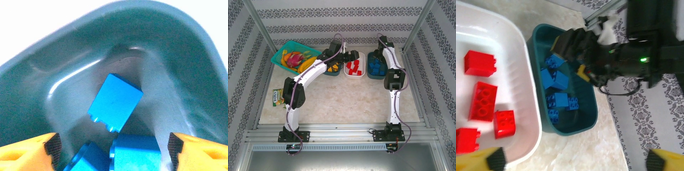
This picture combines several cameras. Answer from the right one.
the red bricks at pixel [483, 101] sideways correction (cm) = left: 15.1
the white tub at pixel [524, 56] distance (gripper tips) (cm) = 24.5
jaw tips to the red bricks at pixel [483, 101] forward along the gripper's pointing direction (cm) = 16.1
